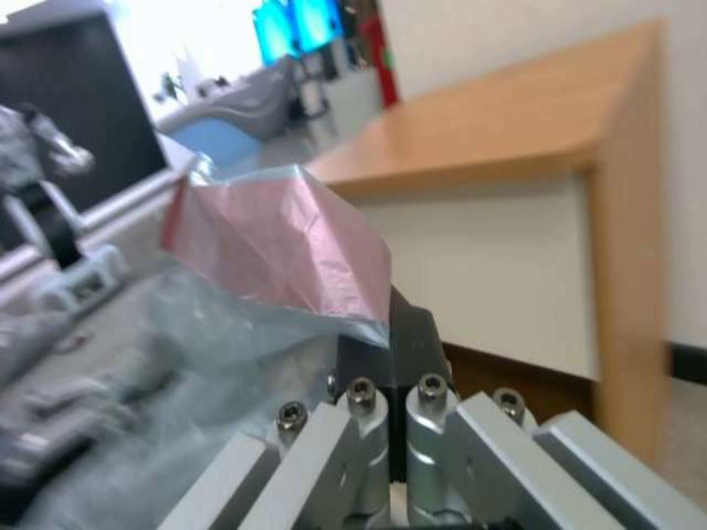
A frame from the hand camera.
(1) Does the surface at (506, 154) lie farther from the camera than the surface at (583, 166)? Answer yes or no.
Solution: yes
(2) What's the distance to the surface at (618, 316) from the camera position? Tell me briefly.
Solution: The surface at (618, 316) sits about 30.6 cm away.
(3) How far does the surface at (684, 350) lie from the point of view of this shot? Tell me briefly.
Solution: I'd say 60.7 cm.
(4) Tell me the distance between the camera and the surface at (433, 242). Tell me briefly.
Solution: The depth is 39.0 cm.
